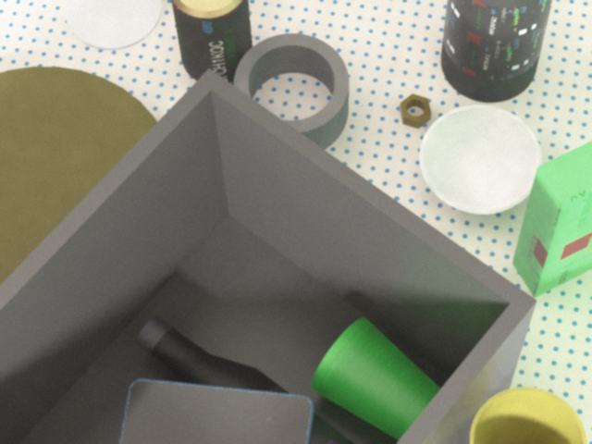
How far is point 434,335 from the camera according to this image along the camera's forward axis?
47.89 inches

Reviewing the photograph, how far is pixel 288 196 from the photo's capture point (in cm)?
120.3

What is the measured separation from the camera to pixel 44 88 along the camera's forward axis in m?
1.385

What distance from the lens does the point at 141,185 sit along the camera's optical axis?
3.747ft

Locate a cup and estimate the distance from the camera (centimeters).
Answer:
(374,379), 120.1 centimeters

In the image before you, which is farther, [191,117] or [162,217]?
[162,217]

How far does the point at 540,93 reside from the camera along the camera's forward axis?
54.53 inches

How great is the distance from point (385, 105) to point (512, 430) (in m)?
0.330

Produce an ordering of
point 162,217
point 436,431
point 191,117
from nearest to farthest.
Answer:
point 436,431 → point 191,117 → point 162,217

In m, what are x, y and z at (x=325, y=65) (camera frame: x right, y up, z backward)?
(0.026, 0.139, -1.360)

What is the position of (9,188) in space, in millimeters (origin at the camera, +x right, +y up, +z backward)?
(-252, 30, -1352)

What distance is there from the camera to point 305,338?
128.7 centimetres

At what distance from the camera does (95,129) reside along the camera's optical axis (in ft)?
4.501

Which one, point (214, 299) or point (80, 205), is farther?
point (214, 299)

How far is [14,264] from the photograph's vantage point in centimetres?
132.1

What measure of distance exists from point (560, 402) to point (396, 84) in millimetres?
369

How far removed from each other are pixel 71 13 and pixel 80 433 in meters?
0.407

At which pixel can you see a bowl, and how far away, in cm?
[480,159], 135.4 cm
